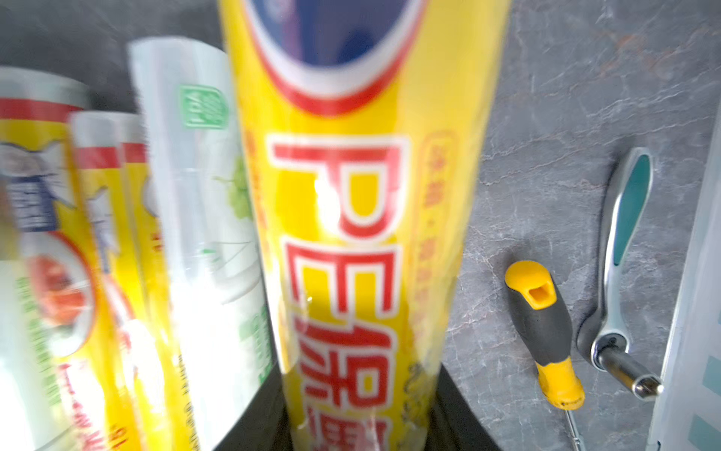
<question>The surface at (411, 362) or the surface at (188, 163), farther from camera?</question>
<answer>The surface at (188, 163).</answer>
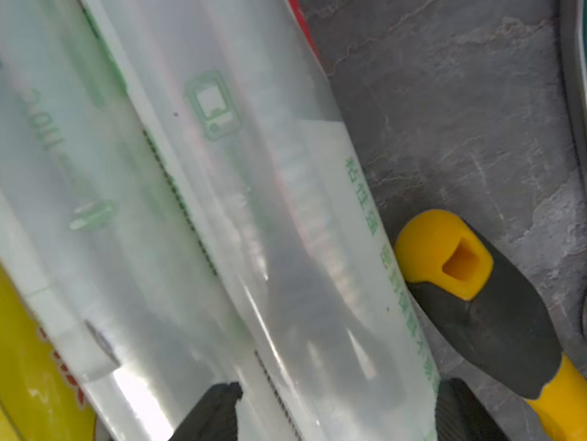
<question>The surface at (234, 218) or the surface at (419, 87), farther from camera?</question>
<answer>The surface at (419, 87).</answer>
